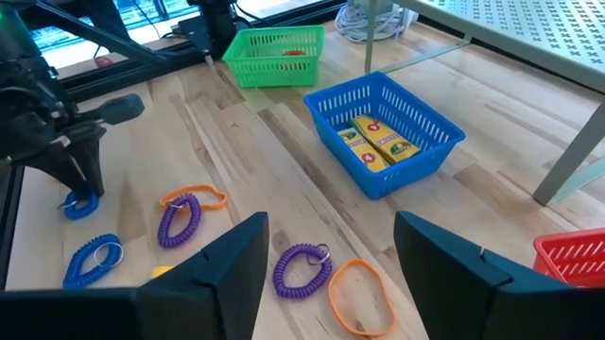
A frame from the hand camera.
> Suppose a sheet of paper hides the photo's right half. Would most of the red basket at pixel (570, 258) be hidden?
Yes
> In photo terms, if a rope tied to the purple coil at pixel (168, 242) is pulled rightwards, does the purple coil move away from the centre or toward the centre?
Toward the centre
